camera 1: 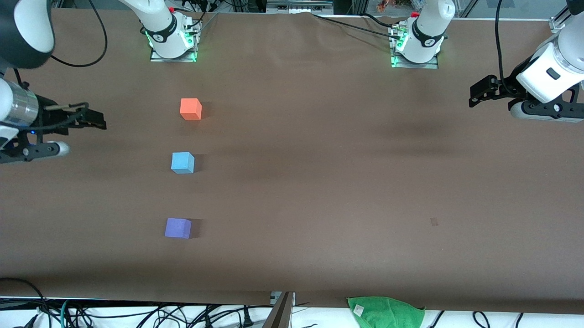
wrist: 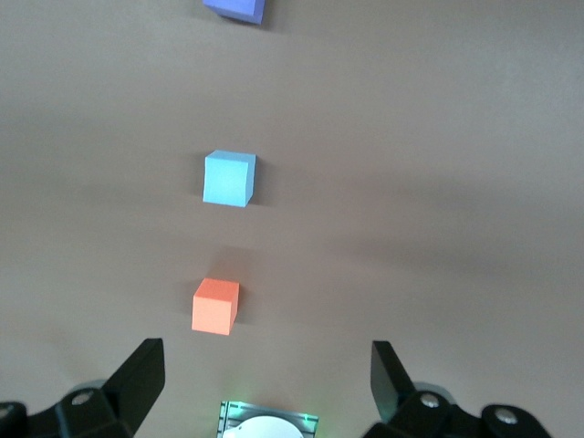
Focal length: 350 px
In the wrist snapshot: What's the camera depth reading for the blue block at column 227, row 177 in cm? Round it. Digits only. 47
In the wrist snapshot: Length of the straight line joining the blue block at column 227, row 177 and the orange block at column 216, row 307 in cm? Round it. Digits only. 21
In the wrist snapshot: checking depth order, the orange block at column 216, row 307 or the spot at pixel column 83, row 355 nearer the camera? orange block at column 216, row 307
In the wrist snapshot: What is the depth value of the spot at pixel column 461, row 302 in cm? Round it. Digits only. 59
